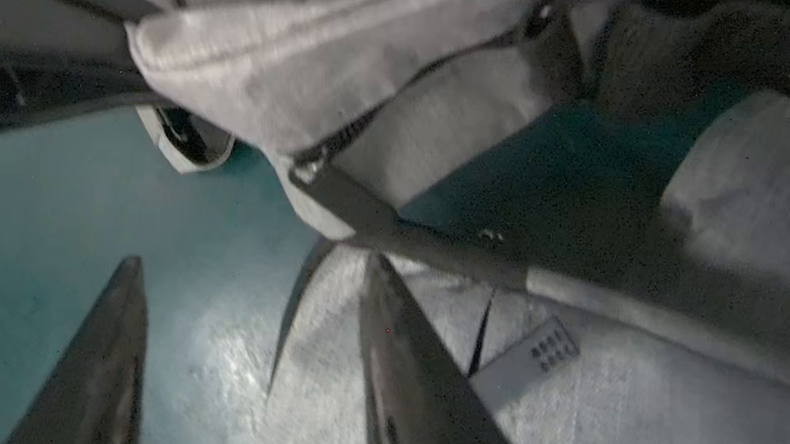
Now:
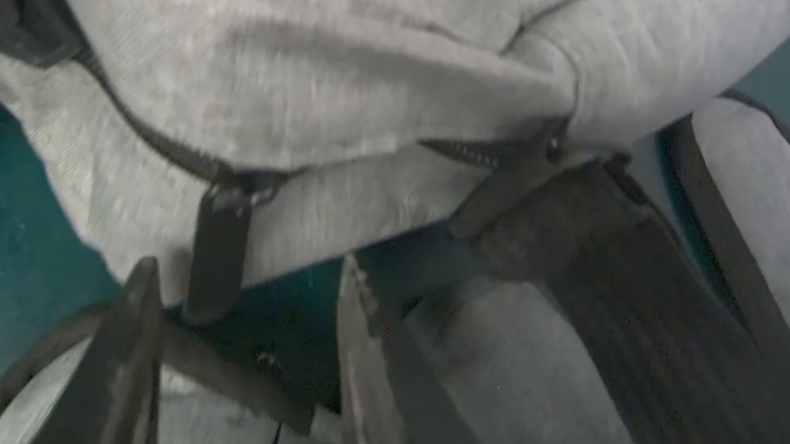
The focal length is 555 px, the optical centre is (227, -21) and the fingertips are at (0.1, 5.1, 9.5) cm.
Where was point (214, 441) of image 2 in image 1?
[439, 306]
